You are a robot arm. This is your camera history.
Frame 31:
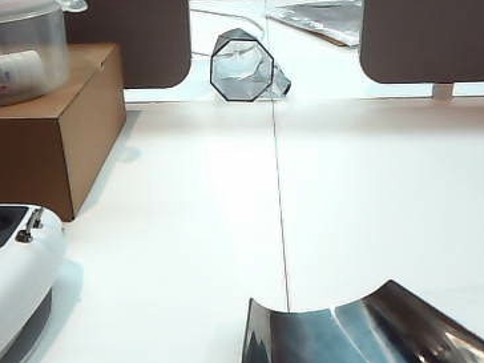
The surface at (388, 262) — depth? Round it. 43 centimeters
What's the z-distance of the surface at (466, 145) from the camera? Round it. 61 centimeters
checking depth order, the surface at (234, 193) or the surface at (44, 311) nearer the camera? The surface at (44, 311)
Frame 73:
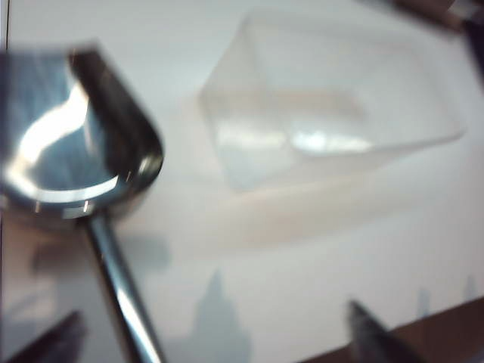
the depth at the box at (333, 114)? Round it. 47 centimeters
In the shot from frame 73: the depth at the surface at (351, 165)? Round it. 38 centimeters
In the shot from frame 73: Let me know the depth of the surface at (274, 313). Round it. 31 centimeters
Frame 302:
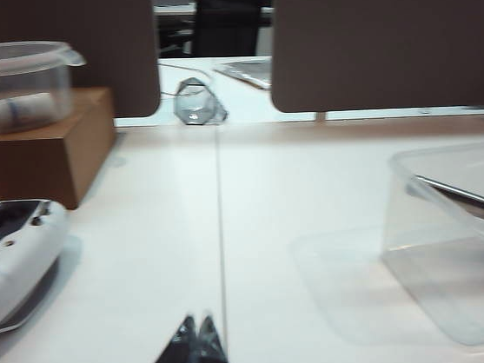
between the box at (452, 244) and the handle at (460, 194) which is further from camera The box
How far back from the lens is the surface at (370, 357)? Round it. 29 centimeters
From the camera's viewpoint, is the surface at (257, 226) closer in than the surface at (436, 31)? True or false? True
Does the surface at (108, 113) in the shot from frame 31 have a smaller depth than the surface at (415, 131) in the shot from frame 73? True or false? False
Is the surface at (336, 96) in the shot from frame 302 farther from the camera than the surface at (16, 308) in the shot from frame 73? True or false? True
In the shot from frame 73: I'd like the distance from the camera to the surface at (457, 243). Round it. 53 centimeters
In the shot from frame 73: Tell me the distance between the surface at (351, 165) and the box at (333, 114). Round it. 12 centimeters
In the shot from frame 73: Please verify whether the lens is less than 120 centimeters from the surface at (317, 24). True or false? True
